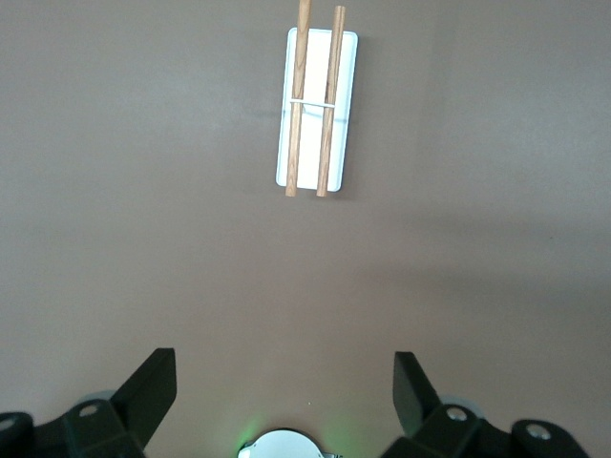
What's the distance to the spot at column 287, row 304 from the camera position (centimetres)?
Roughly 65.3cm from the viewpoint.
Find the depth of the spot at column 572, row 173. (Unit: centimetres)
Close to 56.9cm.
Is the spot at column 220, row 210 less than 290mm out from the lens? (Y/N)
N
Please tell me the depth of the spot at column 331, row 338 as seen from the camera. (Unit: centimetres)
Depth: 65.7cm.
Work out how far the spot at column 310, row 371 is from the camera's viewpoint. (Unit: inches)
26.5in.
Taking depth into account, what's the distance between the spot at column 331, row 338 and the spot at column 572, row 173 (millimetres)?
Roughly 471mm in a straight line.
